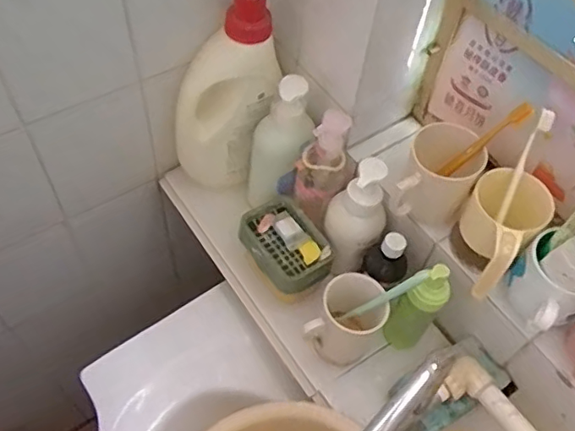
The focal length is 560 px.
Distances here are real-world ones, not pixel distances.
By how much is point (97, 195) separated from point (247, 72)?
31.2 cm

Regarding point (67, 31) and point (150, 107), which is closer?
point (67, 31)

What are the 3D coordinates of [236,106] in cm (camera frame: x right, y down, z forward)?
(-6.7, -14.2, 72.5)

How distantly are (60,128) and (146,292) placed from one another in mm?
442

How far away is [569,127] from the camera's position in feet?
1.999

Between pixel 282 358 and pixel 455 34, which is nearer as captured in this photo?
pixel 455 34

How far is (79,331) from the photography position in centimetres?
102.1

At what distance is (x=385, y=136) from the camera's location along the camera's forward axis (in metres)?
0.791

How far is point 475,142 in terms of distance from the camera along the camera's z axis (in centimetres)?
63.5

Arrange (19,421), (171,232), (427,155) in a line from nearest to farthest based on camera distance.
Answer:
(427,155) → (171,232) → (19,421)

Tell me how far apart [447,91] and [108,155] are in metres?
0.468

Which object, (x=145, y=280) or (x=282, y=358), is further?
(x=145, y=280)

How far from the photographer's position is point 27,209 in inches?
30.22

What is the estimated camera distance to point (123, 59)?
649 mm

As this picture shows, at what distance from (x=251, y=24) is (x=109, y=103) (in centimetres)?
20.5

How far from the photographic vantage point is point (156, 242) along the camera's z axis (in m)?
0.987

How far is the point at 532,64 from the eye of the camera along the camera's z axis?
23.96 inches

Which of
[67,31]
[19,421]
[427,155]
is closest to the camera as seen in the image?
[67,31]

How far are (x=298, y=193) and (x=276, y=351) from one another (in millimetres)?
218

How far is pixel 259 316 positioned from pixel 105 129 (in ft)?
1.070

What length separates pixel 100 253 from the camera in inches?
36.74

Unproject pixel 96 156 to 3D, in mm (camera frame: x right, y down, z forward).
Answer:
(-265, -82, 773)

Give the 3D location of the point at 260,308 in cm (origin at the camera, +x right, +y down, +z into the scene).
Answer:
(-3.8, 12.9, 77.1)
